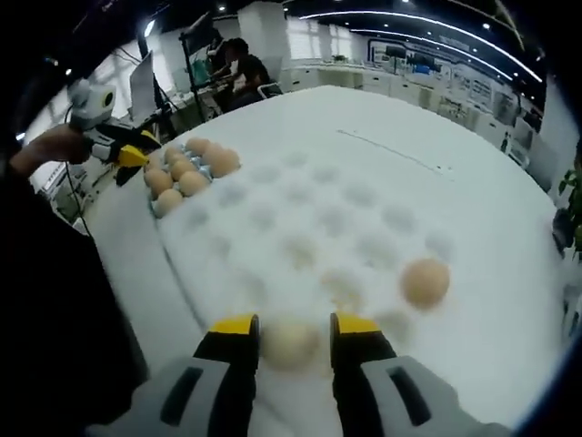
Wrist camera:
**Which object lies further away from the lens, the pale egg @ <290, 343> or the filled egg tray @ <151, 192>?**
The filled egg tray is further.

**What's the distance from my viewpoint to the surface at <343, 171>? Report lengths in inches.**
Its depth is about 9.2in.

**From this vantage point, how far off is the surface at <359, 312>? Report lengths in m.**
Its depth is about 0.123m.

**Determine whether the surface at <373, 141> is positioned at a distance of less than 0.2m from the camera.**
no

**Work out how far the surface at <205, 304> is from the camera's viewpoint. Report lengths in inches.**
The depth is 5.3in.

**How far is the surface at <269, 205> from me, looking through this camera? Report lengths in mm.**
It's 202mm away.

